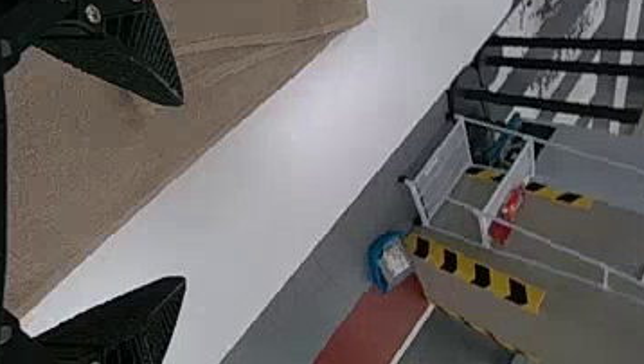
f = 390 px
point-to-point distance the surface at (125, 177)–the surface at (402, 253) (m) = 1.9
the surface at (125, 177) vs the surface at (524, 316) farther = surface at (524, 316)
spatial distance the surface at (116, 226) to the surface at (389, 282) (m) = 1.9
